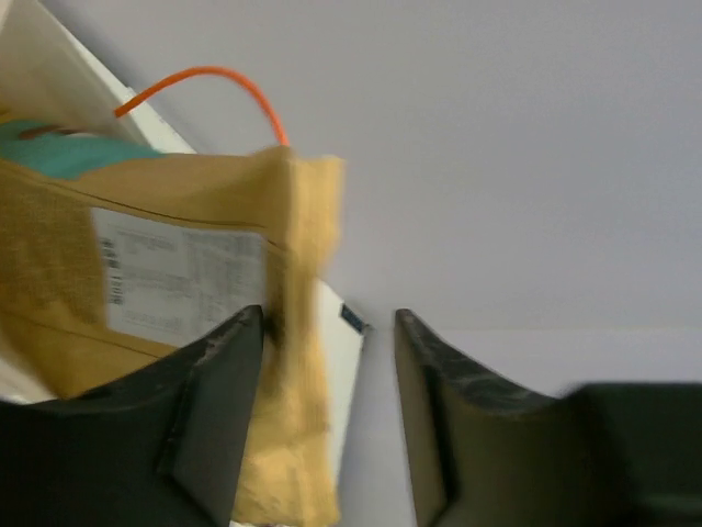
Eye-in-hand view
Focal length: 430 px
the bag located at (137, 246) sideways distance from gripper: left by 8 centimeters
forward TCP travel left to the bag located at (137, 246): 4 centimeters
